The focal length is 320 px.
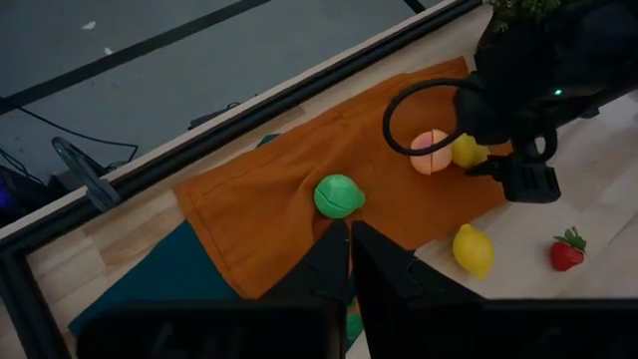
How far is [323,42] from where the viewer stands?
1578mm

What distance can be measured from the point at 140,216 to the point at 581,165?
23.36 inches

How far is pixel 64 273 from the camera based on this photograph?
33.2 cm

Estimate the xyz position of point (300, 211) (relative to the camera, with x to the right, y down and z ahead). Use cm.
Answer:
(-2.3, 3.2, 35.5)

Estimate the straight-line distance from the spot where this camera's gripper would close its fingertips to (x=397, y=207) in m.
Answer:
0.299

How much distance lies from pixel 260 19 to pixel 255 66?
0.976ft

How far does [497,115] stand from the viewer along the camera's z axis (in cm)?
28.5

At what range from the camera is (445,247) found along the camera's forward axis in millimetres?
393

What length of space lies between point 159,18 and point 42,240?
1.534 m

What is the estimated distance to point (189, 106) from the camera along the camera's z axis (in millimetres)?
1359

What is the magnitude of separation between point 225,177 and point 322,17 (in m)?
1.517

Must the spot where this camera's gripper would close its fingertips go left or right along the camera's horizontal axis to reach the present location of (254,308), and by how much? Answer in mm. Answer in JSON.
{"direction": "left", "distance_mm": 17}

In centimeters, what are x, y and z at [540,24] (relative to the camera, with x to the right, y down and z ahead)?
(15.3, -11.0, 22.2)

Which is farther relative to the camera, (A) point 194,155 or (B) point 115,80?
(B) point 115,80

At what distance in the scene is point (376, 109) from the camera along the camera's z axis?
1.444 ft

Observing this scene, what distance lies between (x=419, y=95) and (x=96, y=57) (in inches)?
60.30

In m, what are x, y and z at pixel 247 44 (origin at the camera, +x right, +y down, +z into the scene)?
(-0.347, -0.654, 1.520)

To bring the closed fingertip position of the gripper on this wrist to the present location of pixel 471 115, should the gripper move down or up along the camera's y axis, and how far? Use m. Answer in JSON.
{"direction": "up", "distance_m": 0.082}

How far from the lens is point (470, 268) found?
363mm

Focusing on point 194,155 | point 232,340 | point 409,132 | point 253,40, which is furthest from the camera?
point 253,40

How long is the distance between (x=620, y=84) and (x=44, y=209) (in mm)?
543

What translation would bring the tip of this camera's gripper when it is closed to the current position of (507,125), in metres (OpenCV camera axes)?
(0.161, -0.072, 0.184)

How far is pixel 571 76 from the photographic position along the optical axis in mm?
218

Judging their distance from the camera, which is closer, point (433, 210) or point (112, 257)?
point (112, 257)

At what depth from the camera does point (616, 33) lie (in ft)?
0.686

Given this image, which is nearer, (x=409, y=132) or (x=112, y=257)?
(x=112, y=257)

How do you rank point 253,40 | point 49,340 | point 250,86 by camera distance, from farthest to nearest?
point 253,40
point 250,86
point 49,340
